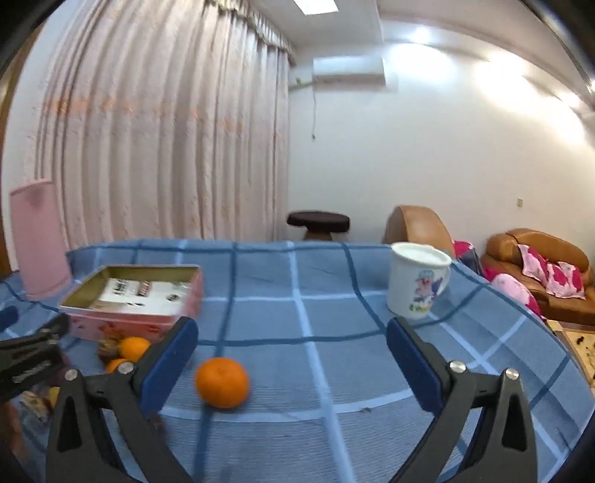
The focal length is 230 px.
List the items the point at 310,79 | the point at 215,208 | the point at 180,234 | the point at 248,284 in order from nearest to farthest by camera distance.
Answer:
the point at 248,284 → the point at 180,234 → the point at 215,208 → the point at 310,79

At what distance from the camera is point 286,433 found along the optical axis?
0.14m

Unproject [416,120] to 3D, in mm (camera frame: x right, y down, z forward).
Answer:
(1308, -1392, 1811)

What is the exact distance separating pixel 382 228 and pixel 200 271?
2354 mm

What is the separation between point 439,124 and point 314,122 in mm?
1404

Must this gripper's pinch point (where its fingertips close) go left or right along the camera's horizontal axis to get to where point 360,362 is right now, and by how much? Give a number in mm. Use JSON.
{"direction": "right", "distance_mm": 76}

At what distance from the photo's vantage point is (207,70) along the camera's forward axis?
113.7 cm

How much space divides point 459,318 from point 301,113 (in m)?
2.66

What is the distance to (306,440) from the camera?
138 millimetres

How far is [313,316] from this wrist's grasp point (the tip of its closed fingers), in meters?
0.19

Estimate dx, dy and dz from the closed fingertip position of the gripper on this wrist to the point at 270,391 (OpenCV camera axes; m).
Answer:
(-0.020, 0.093, 0.059)

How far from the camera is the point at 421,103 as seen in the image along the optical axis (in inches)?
67.15

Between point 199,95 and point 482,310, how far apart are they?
1.69 m

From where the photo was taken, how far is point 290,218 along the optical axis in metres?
2.09

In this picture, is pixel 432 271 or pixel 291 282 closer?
pixel 432 271

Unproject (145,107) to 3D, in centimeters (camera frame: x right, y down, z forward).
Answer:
(-82.4, -83.3, 89.8)

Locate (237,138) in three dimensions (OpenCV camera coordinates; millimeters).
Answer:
(-438, -948, 1650)

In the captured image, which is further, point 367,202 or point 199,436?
point 367,202

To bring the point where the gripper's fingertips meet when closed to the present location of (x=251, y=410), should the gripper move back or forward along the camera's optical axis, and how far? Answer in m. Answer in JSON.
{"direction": "forward", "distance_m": 0.036}

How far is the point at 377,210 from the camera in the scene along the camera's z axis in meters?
2.33

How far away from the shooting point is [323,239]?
7.053ft

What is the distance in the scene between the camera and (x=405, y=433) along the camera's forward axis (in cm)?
13.1

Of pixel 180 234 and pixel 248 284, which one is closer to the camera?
pixel 248 284

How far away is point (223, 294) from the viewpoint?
35.9 centimetres

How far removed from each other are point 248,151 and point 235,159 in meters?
0.23

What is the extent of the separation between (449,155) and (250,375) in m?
2.58

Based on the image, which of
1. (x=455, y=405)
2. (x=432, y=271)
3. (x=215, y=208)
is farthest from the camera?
(x=215, y=208)
